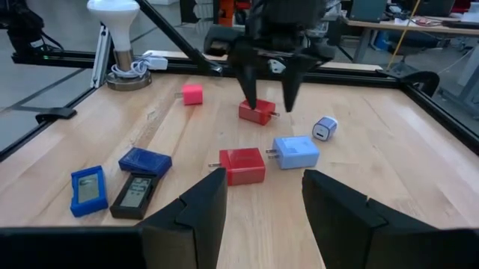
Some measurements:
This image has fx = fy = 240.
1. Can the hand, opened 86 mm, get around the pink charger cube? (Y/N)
Y
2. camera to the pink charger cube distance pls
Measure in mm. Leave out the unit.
479
